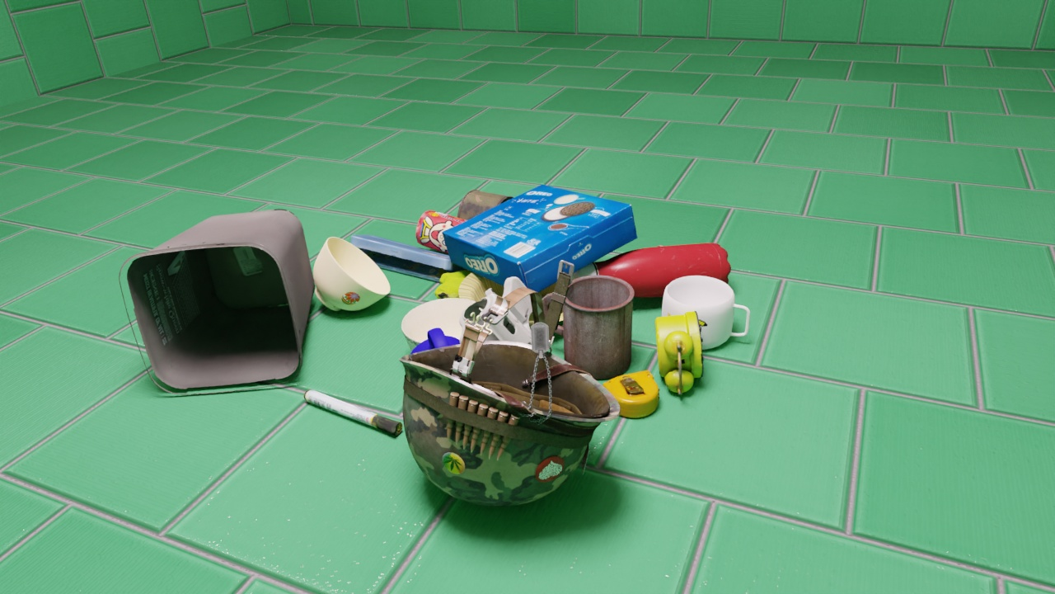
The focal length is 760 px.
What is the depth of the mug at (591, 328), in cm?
96.5
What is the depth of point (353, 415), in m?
0.895
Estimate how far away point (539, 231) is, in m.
1.082
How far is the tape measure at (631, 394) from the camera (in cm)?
89.6
